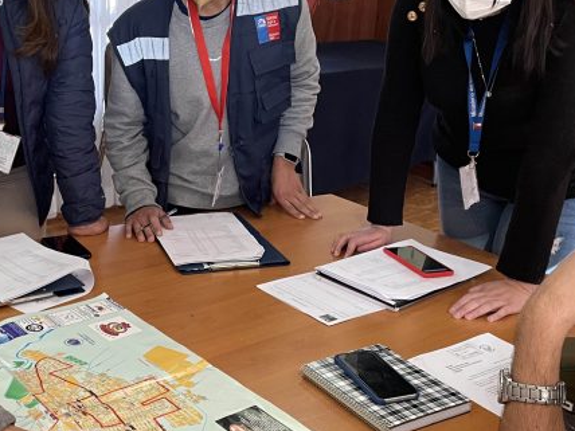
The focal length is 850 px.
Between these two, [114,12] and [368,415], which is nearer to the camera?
[368,415]

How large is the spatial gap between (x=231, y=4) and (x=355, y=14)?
3067 millimetres

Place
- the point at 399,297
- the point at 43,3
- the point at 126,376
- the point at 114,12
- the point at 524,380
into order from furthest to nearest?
the point at 114,12 > the point at 43,3 > the point at 399,297 > the point at 126,376 > the point at 524,380

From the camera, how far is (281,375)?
144cm

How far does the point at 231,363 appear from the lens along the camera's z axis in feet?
4.79

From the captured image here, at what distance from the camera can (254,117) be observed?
235 centimetres

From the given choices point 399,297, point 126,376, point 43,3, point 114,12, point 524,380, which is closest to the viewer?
point 524,380

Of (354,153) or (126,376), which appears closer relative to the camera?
(126,376)

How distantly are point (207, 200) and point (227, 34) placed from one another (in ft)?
1.50

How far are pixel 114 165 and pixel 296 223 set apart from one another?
0.49 m

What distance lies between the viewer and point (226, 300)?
169 cm

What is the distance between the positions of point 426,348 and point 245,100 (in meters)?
0.98

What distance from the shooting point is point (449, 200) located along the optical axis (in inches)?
86.9

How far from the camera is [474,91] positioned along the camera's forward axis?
1946 millimetres

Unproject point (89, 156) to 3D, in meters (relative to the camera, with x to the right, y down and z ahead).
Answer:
(-0.52, -0.15, 2.18)

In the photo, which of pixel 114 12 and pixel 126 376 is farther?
pixel 114 12

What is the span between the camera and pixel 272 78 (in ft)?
7.75

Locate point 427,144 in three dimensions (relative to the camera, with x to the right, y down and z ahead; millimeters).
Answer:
(804, -415, 5013)

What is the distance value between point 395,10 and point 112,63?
74cm

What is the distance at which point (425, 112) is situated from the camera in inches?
189

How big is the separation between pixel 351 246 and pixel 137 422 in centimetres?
85

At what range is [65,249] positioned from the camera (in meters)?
1.83

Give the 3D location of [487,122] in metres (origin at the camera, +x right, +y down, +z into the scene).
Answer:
(0.45, -0.21, 1.98)
